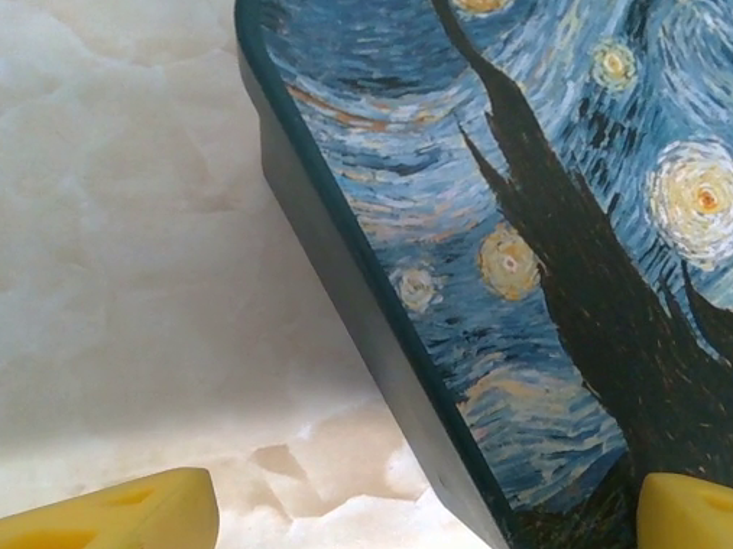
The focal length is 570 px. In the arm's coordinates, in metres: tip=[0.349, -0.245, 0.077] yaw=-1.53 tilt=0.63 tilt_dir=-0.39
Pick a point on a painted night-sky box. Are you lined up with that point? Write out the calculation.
Painted night-sky box: pixel (609, 155)
Where the gripper would land, going straight down: (356, 443)
Offset right in the picture ≈ 0.028 m
Offset up in the picture ≈ 0.057 m
Picture right, in the arm's axes = (cos(yaw), sin(yaw)) = (cos(-1.53), sin(-1.53)) = (0.041, -0.999)
Picture up, in the arm's axes = (-sin(yaw), cos(yaw)) = (0.999, 0.041)
Move = offset right × picture right + offset up × picture up = 0.028 × (0.041, -0.999) + 0.057 × (0.999, 0.041) = (0.058, -0.026) m
Target = tip + move = (0.349, -0.245) + (0.058, -0.026) = (0.407, -0.271) m
Distance to move = √(0.058² + (-0.026)²) = 0.064 m
Lined up (within 0.02 m)? 0.064 ≥ 0.02, so no
